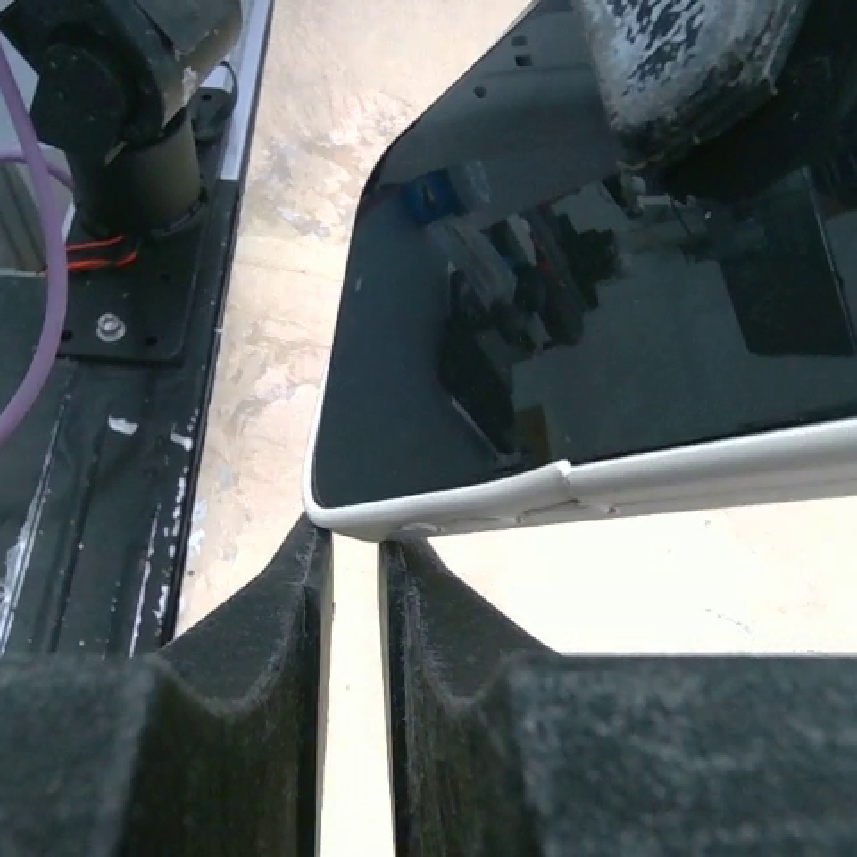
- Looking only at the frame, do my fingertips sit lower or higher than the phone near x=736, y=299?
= lower
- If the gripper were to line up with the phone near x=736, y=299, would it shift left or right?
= right
